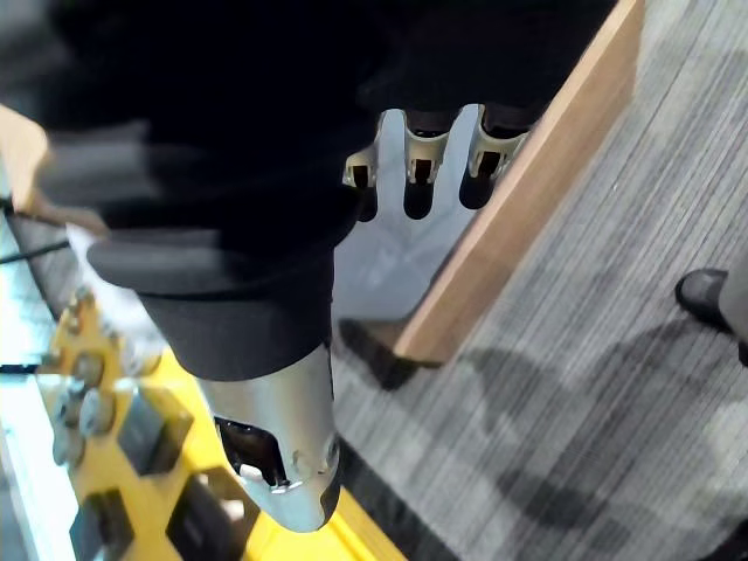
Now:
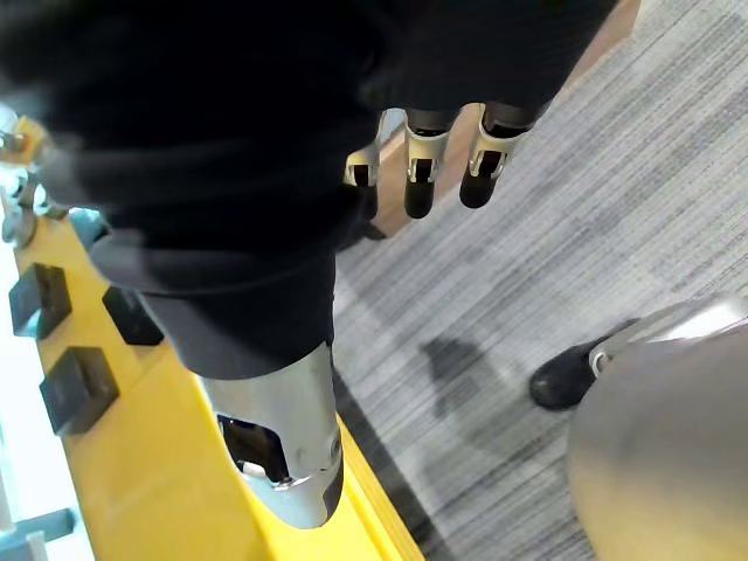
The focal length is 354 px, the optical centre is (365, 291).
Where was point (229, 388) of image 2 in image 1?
on the gripper
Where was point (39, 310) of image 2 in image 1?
[101, 552]
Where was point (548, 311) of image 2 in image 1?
[675, 415]
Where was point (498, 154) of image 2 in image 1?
on the gripper
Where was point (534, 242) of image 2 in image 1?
[622, 335]
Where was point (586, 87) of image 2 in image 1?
[607, 161]
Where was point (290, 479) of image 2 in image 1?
on the gripper
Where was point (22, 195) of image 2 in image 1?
[67, 415]
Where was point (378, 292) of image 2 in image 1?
[457, 429]
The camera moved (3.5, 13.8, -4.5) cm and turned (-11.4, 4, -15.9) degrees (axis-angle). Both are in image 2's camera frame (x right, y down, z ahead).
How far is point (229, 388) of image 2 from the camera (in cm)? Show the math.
Same point in image 1: it moves with the camera, so can't triangulate
Depth: about 6.8 cm
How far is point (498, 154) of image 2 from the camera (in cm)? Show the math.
Same point in image 1: it moves with the camera, so can't triangulate
Depth: about 14.4 cm
